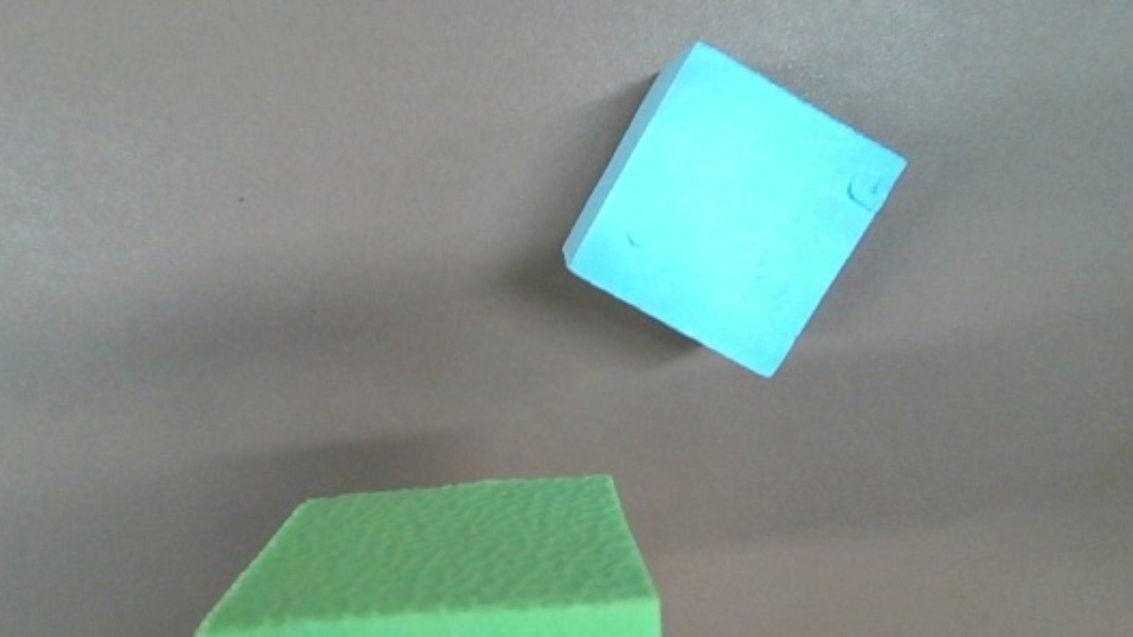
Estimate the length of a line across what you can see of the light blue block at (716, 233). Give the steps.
Real size ≈ 6.1 cm
Edges: (663, 325), (796, 97)
Size in pixels = √((796 − 663)² + (325 − 97)²) = 264 px
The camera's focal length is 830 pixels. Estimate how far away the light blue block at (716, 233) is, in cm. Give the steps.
Distance from the camera = focal length × real size / size in pixels = 830 × 6.1 / 264 = 19.2 cm
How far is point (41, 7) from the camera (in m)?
0.245
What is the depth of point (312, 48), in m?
0.246
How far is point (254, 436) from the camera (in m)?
0.276
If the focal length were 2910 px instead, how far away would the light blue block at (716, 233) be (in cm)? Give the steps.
Distance from the camera = focal length × real size / size in pixels = 2910 × 6.1 / 264 = 67.2 cm
